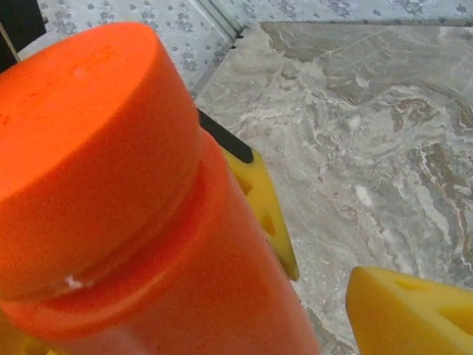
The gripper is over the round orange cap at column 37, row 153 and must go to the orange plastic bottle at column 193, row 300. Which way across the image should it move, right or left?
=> right
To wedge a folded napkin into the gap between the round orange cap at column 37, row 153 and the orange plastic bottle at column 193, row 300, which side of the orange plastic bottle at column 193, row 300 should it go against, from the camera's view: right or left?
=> left
